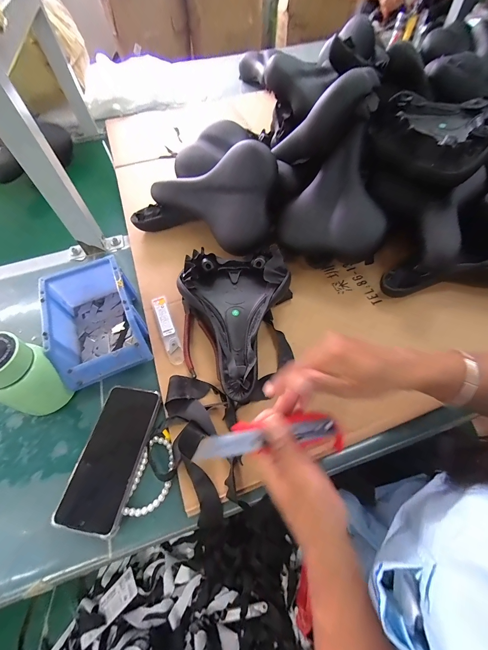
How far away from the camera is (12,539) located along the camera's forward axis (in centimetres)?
33.1

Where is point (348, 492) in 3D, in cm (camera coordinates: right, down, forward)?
(17.7, 28.3, 45.0)

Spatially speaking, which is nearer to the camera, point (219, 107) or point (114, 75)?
point (219, 107)

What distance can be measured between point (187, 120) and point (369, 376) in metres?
0.957

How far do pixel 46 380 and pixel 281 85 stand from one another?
67.5 centimetres

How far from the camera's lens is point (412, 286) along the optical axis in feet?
1.349

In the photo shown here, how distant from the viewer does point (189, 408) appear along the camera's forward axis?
1.166 ft

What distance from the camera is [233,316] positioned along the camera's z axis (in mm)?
397

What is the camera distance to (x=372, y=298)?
45.3 cm

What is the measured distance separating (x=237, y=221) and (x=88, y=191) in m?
0.723

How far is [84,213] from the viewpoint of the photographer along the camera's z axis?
48.5cm

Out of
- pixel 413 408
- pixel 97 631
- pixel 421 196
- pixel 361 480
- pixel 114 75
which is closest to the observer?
pixel 413 408

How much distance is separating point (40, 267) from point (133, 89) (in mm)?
879

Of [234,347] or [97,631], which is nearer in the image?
[234,347]

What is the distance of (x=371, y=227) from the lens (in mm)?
403

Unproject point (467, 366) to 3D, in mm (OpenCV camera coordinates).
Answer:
(223, 41, 265)

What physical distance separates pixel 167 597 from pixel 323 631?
832 millimetres

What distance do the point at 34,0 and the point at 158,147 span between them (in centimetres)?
36.8

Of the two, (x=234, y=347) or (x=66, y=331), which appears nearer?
(x=234, y=347)

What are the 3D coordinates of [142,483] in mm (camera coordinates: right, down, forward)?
(-125, 194, 326)

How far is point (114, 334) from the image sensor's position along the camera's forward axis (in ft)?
1.441

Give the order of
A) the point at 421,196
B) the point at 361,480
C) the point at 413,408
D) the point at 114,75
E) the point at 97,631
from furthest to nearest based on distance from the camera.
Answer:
the point at 114,75 > the point at 97,631 > the point at 361,480 > the point at 421,196 > the point at 413,408

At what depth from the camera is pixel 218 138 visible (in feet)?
1.678
